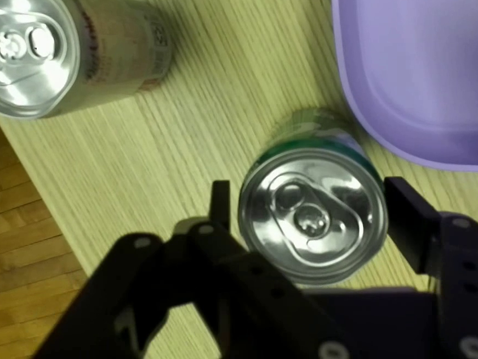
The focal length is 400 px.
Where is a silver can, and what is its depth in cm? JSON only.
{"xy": [58, 45], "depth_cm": 14.3}
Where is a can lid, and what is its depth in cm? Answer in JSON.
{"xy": [14, 48], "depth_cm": 14.6}
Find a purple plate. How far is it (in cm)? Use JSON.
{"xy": [436, 20], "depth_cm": 21.6}
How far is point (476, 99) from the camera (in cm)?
22.3
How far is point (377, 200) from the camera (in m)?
0.15
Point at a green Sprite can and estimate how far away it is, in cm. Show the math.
Pixel: (311, 207)
Opposite edges: (259, 156), (380, 247)
Size in the image = √((380 − 259)² + (247 − 156)²) = 151 px
Actual size ≈ 5.6 cm
Distance = focal length × actual size / size in the image = 400 × 5.6 / 151 = 14.8 cm
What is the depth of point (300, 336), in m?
0.07
